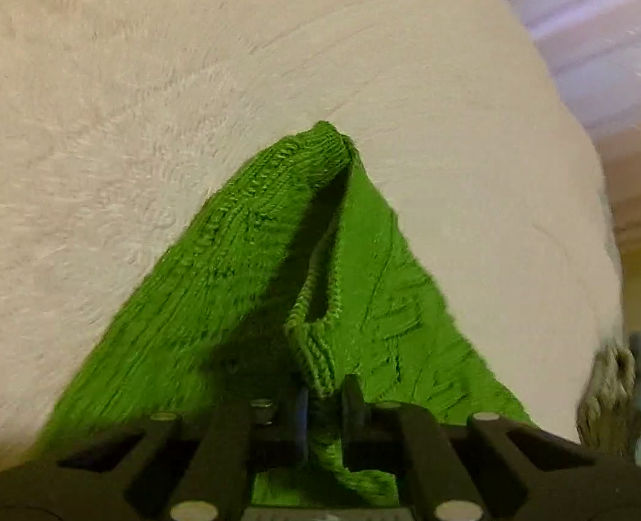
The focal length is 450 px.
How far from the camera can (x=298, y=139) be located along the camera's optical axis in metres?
0.235

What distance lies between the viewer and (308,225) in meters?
0.221

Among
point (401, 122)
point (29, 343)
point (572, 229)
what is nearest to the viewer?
point (29, 343)

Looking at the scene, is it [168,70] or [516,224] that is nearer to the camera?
[168,70]

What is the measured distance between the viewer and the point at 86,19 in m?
0.177

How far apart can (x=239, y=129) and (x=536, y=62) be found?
902 mm

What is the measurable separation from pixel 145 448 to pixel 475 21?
2.472 feet

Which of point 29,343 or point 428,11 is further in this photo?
point 428,11

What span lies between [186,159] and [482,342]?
276 millimetres

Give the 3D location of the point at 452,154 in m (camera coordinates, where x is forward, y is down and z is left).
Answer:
(0.408, -0.100, -0.123)

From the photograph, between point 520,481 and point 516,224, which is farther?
point 516,224

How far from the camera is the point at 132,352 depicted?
0.521 feet

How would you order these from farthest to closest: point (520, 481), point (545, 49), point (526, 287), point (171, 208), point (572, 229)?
1. point (545, 49)
2. point (572, 229)
3. point (526, 287)
4. point (171, 208)
5. point (520, 481)

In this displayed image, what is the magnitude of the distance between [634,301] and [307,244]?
1.912 meters

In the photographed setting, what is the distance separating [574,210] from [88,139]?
2.412 feet

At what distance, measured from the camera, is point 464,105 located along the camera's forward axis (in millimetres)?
474

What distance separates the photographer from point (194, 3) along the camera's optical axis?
9.06 inches

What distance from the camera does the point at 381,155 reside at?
1.046 feet

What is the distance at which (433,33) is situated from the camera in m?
0.477

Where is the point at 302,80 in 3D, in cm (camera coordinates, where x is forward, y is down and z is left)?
(27.9, -11.7, 1.2)

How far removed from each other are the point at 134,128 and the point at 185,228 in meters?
0.052

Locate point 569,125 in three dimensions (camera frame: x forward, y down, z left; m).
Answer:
(0.861, -0.304, -0.543)

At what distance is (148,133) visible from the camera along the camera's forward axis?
19.1cm
